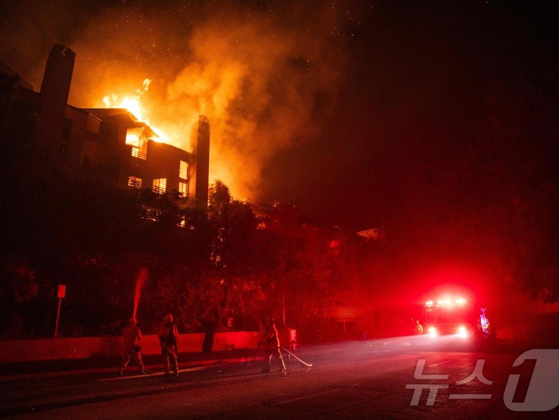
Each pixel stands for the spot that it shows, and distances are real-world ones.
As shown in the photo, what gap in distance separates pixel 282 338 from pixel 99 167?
20.0 meters

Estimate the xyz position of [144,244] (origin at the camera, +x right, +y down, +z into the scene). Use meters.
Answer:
(-7.16, 1.82, 19.86)

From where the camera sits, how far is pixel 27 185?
17.2 meters

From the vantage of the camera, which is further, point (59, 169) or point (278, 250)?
point (278, 250)

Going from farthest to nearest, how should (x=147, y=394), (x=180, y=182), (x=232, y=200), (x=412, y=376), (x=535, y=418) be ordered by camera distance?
(x=180, y=182), (x=232, y=200), (x=412, y=376), (x=147, y=394), (x=535, y=418)

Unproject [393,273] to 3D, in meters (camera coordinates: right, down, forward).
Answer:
(13.98, 7.86, 46.80)

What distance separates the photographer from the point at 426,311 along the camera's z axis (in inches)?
1873

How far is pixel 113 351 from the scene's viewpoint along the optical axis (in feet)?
55.4

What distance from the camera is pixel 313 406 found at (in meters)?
7.30

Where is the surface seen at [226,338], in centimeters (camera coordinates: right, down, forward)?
(-339, 819, 2403)

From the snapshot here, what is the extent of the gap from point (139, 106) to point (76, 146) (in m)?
16.0

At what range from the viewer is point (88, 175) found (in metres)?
21.1

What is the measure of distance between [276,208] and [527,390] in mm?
32765

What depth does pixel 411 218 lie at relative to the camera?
64.6ft

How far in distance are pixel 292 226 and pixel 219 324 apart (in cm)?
1990

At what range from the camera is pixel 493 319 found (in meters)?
26.6

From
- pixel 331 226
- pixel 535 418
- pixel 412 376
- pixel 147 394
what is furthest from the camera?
pixel 331 226

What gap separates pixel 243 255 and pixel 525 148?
14.9 m

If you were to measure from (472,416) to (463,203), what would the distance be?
1180cm

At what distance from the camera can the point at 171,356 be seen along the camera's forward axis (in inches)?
458

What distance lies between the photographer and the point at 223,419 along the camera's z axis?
6.28 meters

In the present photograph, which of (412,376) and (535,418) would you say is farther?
(412,376)

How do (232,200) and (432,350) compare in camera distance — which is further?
(232,200)
